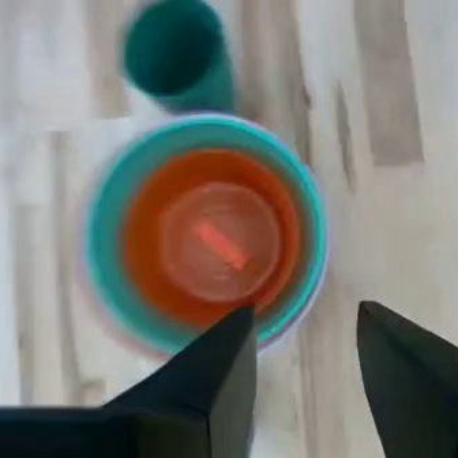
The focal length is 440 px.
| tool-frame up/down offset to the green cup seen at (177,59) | Up: 8.0 centimeters. |
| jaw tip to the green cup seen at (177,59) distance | 32.6 centimeters. |
